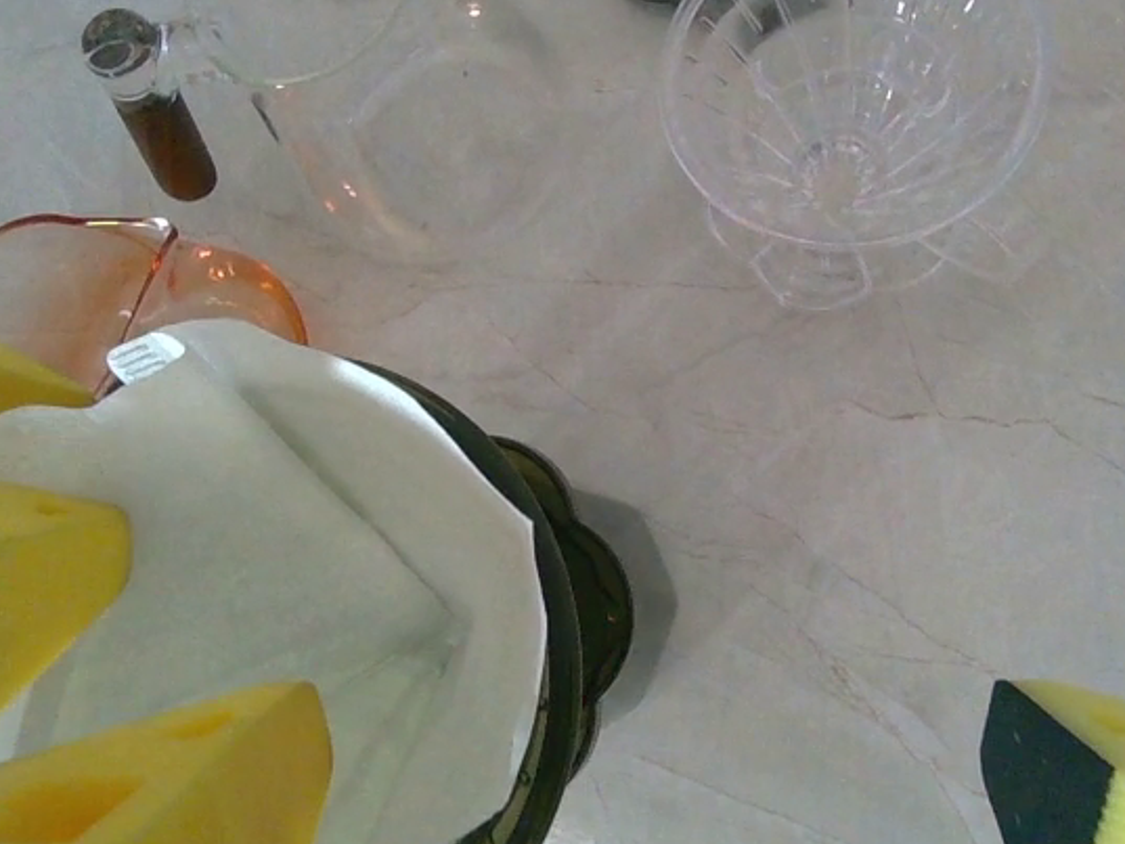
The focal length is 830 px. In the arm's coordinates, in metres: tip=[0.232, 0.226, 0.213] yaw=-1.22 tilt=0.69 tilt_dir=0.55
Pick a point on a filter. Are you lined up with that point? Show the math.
Filter: at (277, 539)
Going straight down, the gripper lands at: (747, 634)
Error right in the picture ≈ -0.066 m
Error up in the picture ≈ 0.023 m
Picture right, in the arm's axes = (cos(yaw), sin(yaw)) = (cos(-1.22), sin(-1.22)) = (0.344, -0.939)
Picture up, in the arm's axes = (-sin(yaw), cos(yaw)) = (0.939, 0.344)
Move = error right * picture right + error up * picture up = -0.066 * (0.344, -0.939) + 0.023 * (0.939, 0.344) = (-0.001, 0.070) m
New position = tip + move = (0.232, 0.226) + (-0.001, 0.070) = (0.231, 0.296) m
Distance to move = sqrt((-0.001)^2 + 0.070^2) = 0.070 m
Lined up (within 0.02 m)? 0.070 >= 0.02, so no
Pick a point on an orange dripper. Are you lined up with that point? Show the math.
Orange dripper: at (112, 285)
Going straight down, the gripper lands at: (747, 634)
Error right in the picture ≈ -0.272 m
Error up in the picture ≈ 0.147 m
Picture right, in the arm's axes = (cos(yaw), sin(yaw)) = (cos(-1.22), sin(-1.22)) = (0.344, -0.939)
Picture up, in the arm's axes = (-sin(yaw), cos(yaw)) = (0.939, 0.344)
Move = error right * picture right + error up * picture up = -0.272 * (0.344, -0.939) + 0.147 * (0.939, 0.344) = (0.044, 0.306) m
New position = tip + move = (0.232, 0.226) + (0.044, 0.306) = (0.276, 0.532) m
Distance to move = sqrt(0.044^2 + 0.306^2) = 0.309 m
Lined up (within 0.02 m)? 0.309 >= 0.02, so no
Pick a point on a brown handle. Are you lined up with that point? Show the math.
Brown handle: at (151, 118)
Going straight down, the gripper lands at: (747, 634)
Error right in the picture ≈ -0.186 m
Error up in the picture ≈ 0.169 m
Picture right, in the arm's axes = (cos(yaw), sin(yaw)) = (cos(-1.22), sin(-1.22)) = (0.344, -0.939)
Picture up, in the arm's axes = (-sin(yaw), cos(yaw)) = (0.939, 0.344)
Move = error right * picture right + error up * picture up = -0.186 * (0.344, -0.939) + 0.169 * (0.939, 0.344) = (0.095, 0.233) m
New position = tip + move = (0.232, 0.226) + (0.095, 0.233) = (0.327, 0.459) m
Distance to move = sqrt(0.095^2 + 0.233^2) = 0.252 m
Lined up (within 0.02 m)? 0.252 >= 0.02, so no
